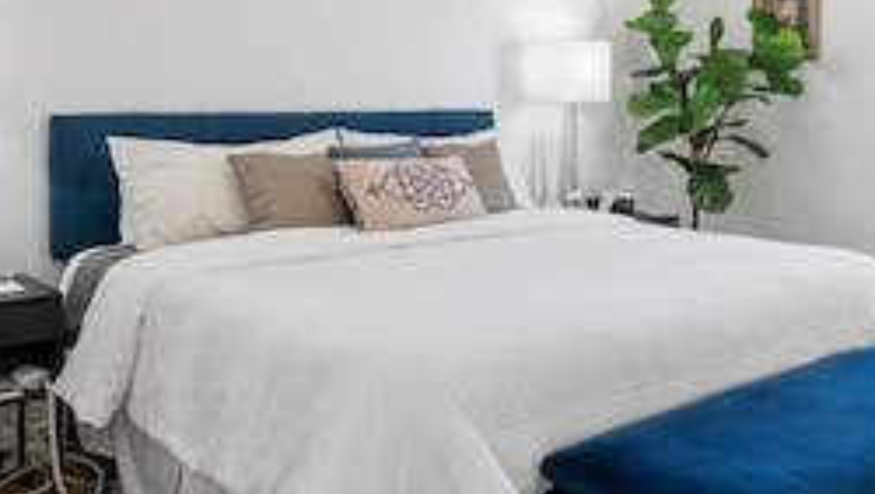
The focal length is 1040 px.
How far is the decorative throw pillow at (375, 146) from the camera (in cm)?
379.7
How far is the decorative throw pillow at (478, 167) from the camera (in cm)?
403.1
